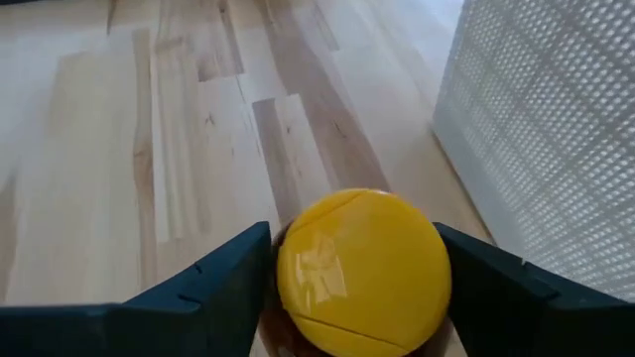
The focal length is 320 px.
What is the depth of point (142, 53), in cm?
33.1
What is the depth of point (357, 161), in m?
0.265
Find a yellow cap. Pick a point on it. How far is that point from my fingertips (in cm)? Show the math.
Where the fingertips would meet: at (354, 235), depth ≈ 10.9 cm
Yellow cap: at (364, 284), depth ≈ 8.1 cm
Forward = object depth − fingertip depth = 8.1 − 10.9 = -2.8 cm
Right of the fingertips ≈ 0.0 cm
Down from the fingertips ≈ 0.7 cm
Straight-line distance = √(forward² + right² + down²) = √((-2.8)² + 0.0² + 0.7²) = 2.9 cm
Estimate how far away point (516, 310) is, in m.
0.065
